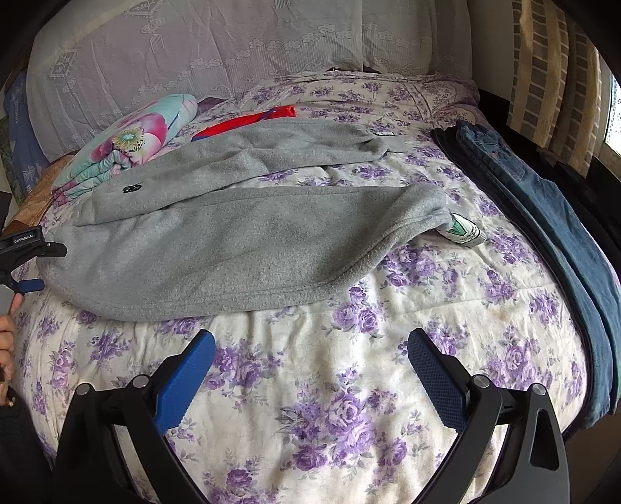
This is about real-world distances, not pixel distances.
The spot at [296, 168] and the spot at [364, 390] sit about 32.8 cm from each other.
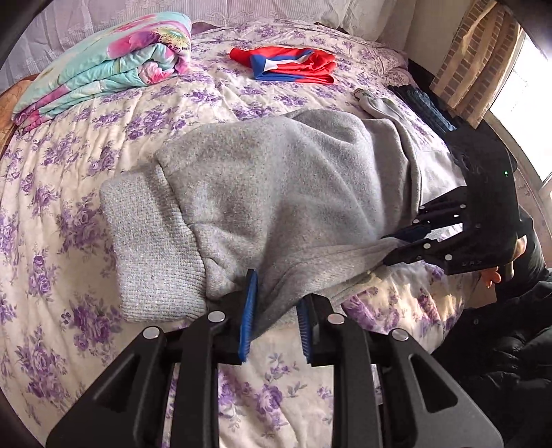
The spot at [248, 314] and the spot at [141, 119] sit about 28.6 cm from each other.
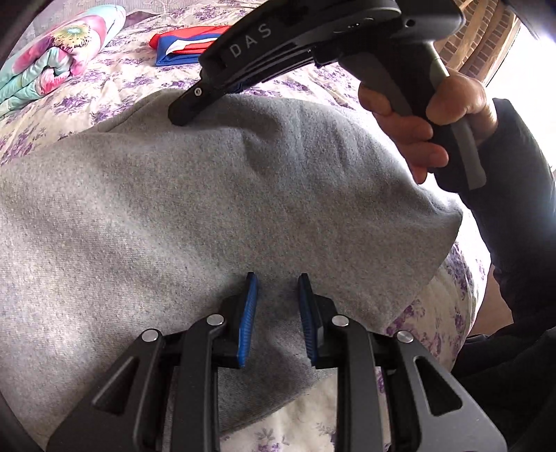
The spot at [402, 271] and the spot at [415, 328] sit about 5.0 cm from each other.
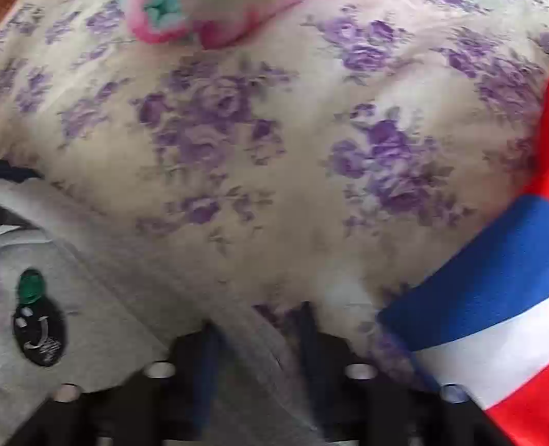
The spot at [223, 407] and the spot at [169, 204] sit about 9.1 cm from each other.
